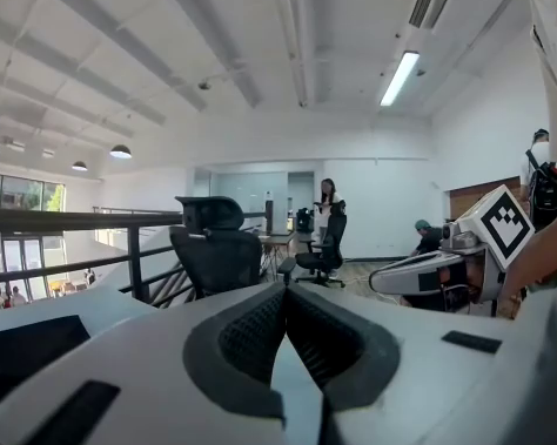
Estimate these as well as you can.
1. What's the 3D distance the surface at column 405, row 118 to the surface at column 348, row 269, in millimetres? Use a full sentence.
The surface at column 348, row 269 lies at a distance from the surface at column 405, row 118 of about 3502 millimetres.
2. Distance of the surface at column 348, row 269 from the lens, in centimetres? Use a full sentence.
The surface at column 348, row 269 lies at roughly 312.7 centimetres from the camera.
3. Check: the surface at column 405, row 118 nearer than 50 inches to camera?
no
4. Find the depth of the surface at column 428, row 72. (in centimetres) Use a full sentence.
In this image, the depth of the surface at column 428, row 72 is roughly 172.2 centimetres.
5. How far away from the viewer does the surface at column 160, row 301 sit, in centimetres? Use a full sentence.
From where the picture was taken, the surface at column 160, row 301 is about 105.6 centimetres away.
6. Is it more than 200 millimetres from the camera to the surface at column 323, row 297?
no
